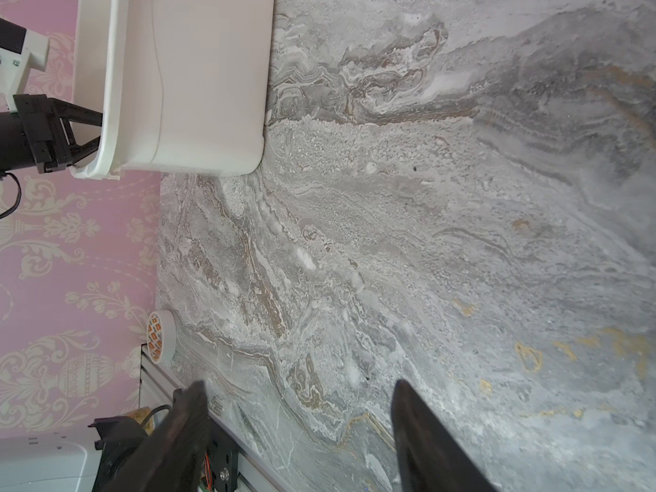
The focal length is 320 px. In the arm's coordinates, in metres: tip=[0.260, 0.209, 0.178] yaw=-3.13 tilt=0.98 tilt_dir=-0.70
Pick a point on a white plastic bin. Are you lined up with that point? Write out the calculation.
White plastic bin: pixel (173, 35)
Going straight down, the gripper lands at: (491, 326)
Error right in the picture ~ -0.217 m
Error up in the picture ~ 0.237 m
Picture right, in the arm's axes = (cos(yaw), sin(yaw)) = (cos(-3.13), sin(-3.13)) = (-1.000, -0.012)
Picture up, in the arm's axes = (-sin(yaw), cos(yaw)) = (0.012, -1.000)
Move = error right * picture right + error up * picture up = -0.217 * (-1.000, -0.012) + 0.237 * (0.012, -1.000) = (0.220, -0.234) m
Goal = tip + move = (0.260, 0.209) + (0.220, -0.234) = (0.480, -0.025) m
Length of the move = sqrt(0.220**2 + (-0.234)**2) = 0.321 m
Lined up (within 0.02 m)? 0.321 >= 0.02, so no
